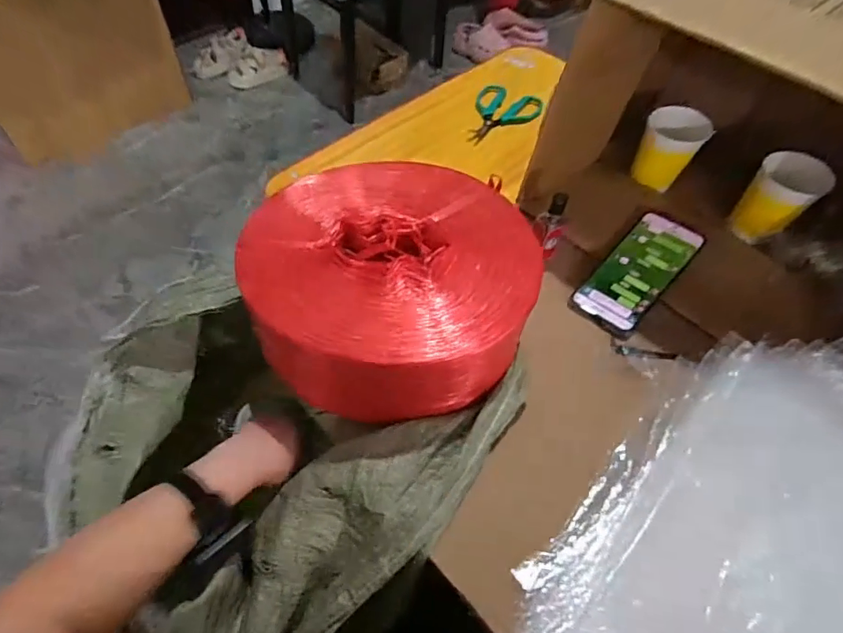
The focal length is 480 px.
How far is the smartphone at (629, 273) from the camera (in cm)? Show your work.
Edges: (677, 222), (595, 322)
Actual size parallel to the image plane ≈ 15.1 cm
Size in the image = √((677 - 595)² + (322 - 222)²) = 129 px
Depth = focal length · actual size / size in the image = 480 · 15.1 / 129 = 56.2 cm
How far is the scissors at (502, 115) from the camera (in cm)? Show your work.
Edges: (470, 136), (544, 109)
Actual size parallel to the image plane ≈ 12.5 cm
Size in the image = √((544 - 470)² + (136 - 109)²) = 79 px
Depth = focal length · actual size / size in the image = 480 · 12.5 / 79 = 75.9 cm
